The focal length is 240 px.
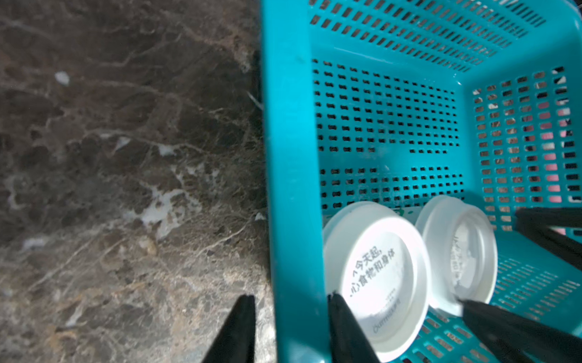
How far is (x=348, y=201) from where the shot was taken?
211 millimetres

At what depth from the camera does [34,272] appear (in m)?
0.119

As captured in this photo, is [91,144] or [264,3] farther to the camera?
[91,144]

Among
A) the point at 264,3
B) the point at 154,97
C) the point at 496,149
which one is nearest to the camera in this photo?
the point at 264,3

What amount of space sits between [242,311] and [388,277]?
0.082 metres

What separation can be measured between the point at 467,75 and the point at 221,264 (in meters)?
0.347

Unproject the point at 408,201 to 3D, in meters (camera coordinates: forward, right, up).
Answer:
(0.249, 0.121, -0.019)

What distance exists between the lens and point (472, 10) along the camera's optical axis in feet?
0.640

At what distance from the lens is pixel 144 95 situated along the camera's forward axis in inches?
5.61

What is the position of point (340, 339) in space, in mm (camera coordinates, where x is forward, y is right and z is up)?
(72, 15, -43)

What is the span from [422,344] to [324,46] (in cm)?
21.6

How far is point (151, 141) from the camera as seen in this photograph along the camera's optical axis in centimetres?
14.4

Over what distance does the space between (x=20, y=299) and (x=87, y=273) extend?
26 millimetres

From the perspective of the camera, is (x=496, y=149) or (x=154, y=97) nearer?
(x=154, y=97)

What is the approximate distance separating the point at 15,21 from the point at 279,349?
188 millimetres

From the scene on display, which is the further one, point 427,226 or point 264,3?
point 427,226

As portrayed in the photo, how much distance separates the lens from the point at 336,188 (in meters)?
0.205

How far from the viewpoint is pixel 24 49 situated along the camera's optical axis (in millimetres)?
118

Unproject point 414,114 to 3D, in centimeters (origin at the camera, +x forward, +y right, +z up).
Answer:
(26.2, 13.7, 7.0)

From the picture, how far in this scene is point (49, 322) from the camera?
12.1 cm

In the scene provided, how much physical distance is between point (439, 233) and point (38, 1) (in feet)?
0.827

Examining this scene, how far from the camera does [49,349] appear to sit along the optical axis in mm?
120

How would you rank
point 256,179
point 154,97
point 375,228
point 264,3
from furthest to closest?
point 256,179 > point 154,97 > point 375,228 > point 264,3
